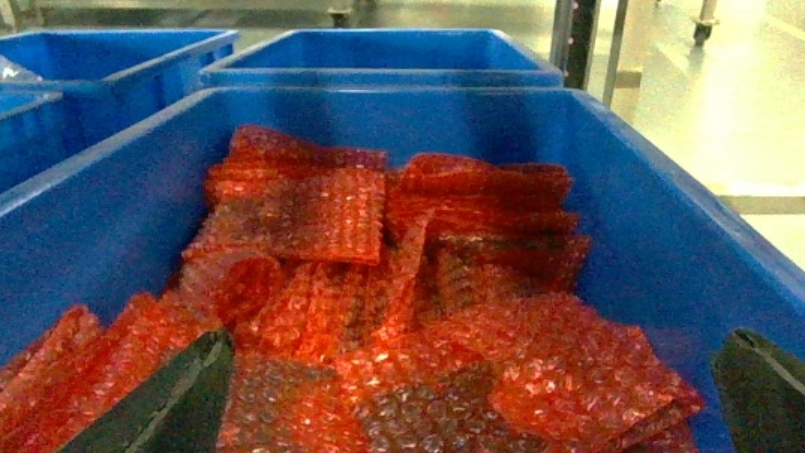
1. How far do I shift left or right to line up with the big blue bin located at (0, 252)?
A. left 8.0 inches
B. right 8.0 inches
A
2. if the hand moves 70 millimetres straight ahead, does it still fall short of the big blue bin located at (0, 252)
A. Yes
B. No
A
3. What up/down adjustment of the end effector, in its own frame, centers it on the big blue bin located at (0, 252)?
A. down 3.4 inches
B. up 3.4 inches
A
